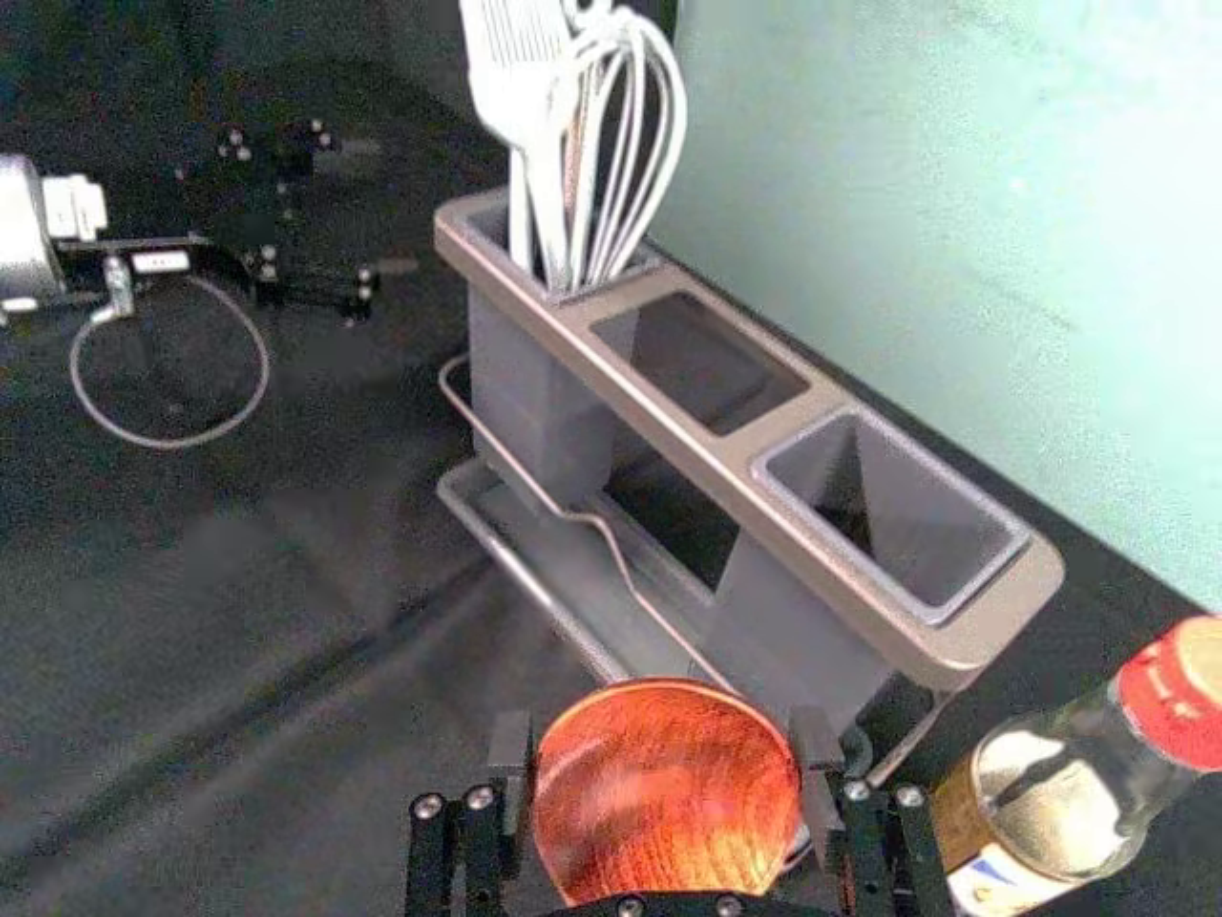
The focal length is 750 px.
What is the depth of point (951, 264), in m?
0.726
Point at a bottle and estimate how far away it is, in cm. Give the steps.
Position in the image: (1054, 801)
Edges: (1059, 709), (1139, 851)
Apparent span = sqrt((1139 - 1059)^2 + (851 - 709)^2) = 163 px
Physical span: about 4.4 cm
Distance = focal length * physical span / apparent span = 750 * 4.4 / 163 = 20.2 cm
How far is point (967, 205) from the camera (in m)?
0.689
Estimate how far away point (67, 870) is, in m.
0.256
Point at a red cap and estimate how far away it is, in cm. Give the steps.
Position in the image: (1173, 679)
Edges: (1170, 633), (1170, 755)
Apparent span = 755 - 633 = 122 px
Physical span: about 2.9 cm
Distance = focal length * physical span / apparent span = 750 * 2.9 / 122 = 17.8 cm
